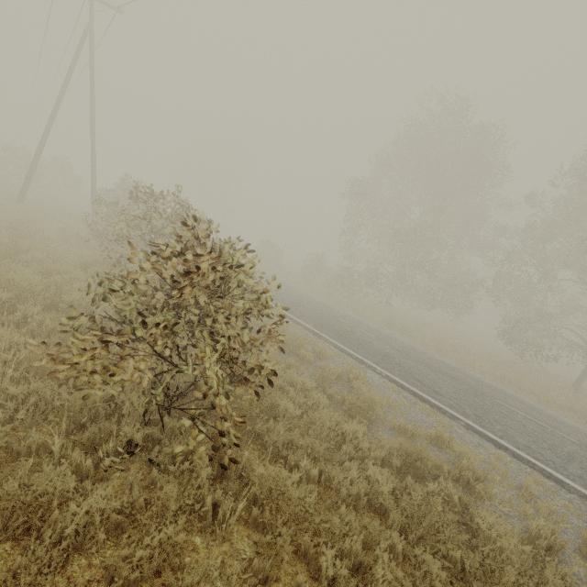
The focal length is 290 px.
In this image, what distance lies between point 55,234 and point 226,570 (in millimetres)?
14526

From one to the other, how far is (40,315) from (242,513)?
5024 mm

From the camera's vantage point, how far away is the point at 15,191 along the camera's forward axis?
19.1m

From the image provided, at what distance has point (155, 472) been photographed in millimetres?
3420

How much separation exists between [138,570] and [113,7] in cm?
2387

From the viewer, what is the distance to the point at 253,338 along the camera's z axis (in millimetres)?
3525

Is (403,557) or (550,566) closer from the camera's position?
(403,557)

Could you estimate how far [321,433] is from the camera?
5.11 metres

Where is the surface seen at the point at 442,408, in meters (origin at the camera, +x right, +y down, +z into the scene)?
(4.19, 3.24, 8.25)

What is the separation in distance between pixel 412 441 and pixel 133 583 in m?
5.37

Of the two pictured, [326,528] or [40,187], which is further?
[40,187]

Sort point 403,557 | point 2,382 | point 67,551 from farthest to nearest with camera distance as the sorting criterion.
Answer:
1. point 2,382
2. point 403,557
3. point 67,551

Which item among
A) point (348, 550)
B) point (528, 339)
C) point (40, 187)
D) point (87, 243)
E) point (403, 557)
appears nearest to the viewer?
point (348, 550)

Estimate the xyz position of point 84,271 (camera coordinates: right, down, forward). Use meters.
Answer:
(-6.51, -0.67, 9.16)

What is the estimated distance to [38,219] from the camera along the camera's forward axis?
14.2m

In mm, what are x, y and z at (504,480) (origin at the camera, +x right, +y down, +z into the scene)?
(4274, 3773, 5934)

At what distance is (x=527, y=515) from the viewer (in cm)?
494

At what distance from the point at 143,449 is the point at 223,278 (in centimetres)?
249

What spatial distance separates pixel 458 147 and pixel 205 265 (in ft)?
88.1

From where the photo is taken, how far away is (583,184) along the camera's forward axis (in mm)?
16672

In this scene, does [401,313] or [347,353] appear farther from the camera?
[401,313]

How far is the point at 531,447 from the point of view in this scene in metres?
7.55
